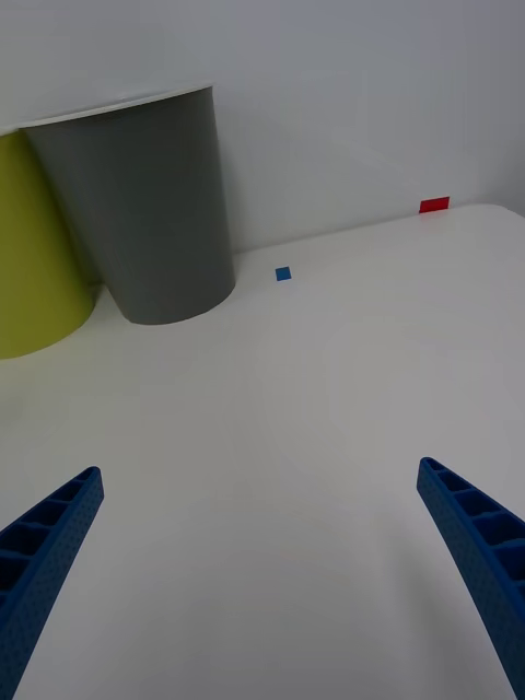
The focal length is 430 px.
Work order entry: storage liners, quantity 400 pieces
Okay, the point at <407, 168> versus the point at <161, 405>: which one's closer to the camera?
point at <161, 405>
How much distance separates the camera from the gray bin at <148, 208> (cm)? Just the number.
44.7
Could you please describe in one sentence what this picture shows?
A robot gripper's two blue fingers reach over a mostly empty white surface, with a gray bin and a yellow-green bin standing at the back left and small blue and red marks near the back wall.
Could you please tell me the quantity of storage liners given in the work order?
400 pieces
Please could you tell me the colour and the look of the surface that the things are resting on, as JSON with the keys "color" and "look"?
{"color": "white", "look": "smooth"}
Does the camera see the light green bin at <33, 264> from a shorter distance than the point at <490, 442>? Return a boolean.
False
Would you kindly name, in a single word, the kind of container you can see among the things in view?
Bins
